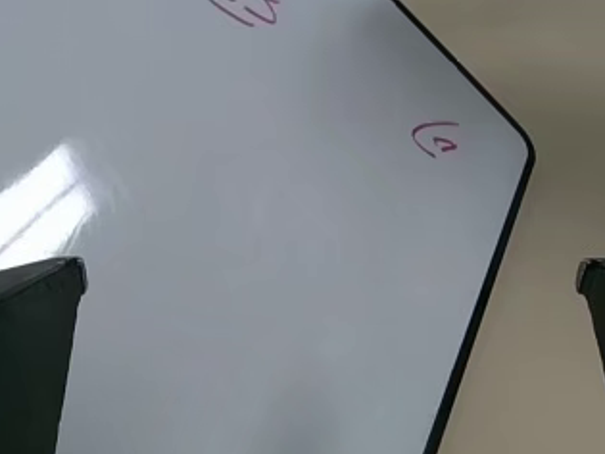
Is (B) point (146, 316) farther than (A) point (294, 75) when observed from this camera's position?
No

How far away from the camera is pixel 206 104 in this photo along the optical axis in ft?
0.784

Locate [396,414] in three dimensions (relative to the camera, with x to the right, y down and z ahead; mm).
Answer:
(28, 56, 227)

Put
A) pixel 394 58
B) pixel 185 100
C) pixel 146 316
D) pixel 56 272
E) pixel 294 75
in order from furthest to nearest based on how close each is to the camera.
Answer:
1. pixel 394 58
2. pixel 294 75
3. pixel 185 100
4. pixel 146 316
5. pixel 56 272

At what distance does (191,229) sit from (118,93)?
0.046 m

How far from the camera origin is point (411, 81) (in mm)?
319

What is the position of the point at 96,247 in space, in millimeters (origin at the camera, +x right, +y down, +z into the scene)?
(-52, 5, 190)

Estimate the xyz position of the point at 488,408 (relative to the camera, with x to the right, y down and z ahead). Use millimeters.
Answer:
(61, 60, 251)

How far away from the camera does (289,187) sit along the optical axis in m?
0.246

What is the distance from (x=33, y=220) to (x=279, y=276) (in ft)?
0.245

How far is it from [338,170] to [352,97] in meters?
0.039

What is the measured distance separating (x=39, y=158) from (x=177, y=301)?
0.051m

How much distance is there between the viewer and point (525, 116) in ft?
1.263

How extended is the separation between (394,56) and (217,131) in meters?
0.114

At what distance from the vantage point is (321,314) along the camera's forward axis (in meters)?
0.228

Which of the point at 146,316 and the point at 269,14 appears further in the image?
the point at 269,14

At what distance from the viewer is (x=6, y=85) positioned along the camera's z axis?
193 millimetres

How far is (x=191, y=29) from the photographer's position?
25.0 cm

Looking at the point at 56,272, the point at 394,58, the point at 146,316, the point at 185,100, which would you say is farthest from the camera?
the point at 394,58

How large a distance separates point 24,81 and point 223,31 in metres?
0.083

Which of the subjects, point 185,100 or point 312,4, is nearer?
point 185,100

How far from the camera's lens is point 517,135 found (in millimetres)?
347

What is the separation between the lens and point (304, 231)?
0.787 ft
